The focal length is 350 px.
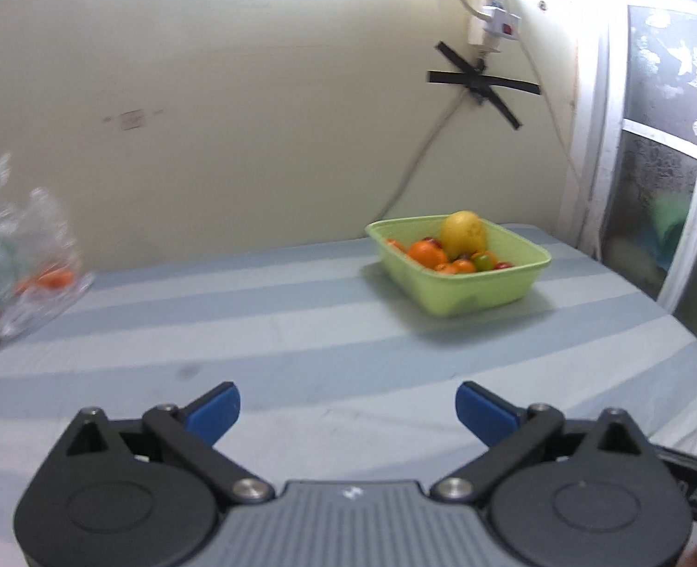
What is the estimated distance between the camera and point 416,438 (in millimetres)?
211

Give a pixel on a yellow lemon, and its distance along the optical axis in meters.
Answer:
(464, 228), 0.401 meters

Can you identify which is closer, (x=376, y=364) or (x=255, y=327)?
(x=376, y=364)

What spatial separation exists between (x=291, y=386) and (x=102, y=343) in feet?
0.713

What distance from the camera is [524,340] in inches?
11.61

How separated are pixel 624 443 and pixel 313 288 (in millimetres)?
341

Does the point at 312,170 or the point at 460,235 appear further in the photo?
the point at 312,170

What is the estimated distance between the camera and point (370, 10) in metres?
0.364

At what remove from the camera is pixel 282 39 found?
0.362 meters

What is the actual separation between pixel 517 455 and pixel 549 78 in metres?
0.666

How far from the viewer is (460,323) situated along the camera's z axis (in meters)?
0.321

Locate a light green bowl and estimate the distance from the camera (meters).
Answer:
[484, 293], 0.312 meters

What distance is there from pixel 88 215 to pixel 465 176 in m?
0.592

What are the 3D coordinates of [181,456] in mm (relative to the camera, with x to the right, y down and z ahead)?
(-39, 39, 66)

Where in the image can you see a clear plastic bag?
(15,274)

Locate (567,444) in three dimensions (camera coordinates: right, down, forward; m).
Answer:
(0.059, 0.042, 0.072)

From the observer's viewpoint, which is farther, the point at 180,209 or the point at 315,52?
the point at 180,209

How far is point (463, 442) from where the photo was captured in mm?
205

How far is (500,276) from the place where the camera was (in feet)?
0.983

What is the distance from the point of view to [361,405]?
0.236 meters
